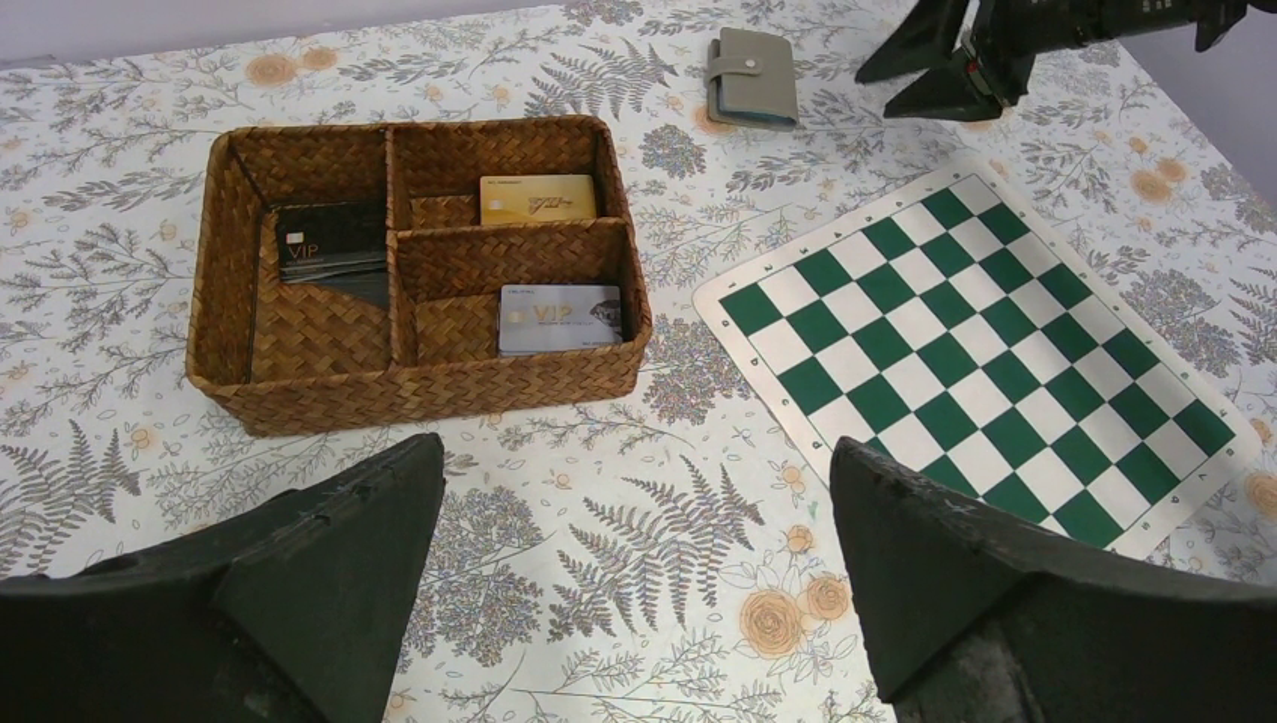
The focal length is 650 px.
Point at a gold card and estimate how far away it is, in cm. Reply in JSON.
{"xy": [536, 198], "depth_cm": 48.9}
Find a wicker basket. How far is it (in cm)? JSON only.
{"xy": [422, 389], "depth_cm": 38.6}
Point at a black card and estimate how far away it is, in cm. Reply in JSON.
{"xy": [332, 243], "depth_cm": 47.1}
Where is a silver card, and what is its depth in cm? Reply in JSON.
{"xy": [559, 318], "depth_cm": 46.1}
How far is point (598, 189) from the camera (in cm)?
49.1
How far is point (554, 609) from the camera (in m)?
0.391
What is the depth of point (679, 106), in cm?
58.9
